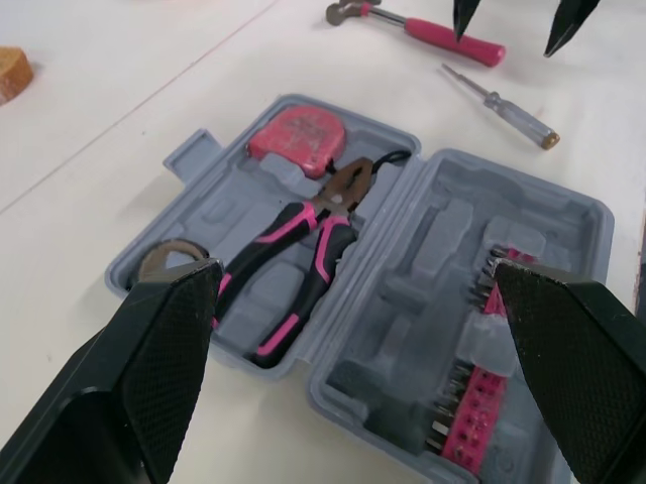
Which object lies further away from the lens, the pliers located at [335, 243] or pixel [436, 50]?
Answer: Pixel [436, 50]
Is pixel [578, 356] more distant from the camera than 0.051 m?
Answer: Yes
What's the depth to pixel [317, 122]? Roughly is fine.
Answer: 0.30 m
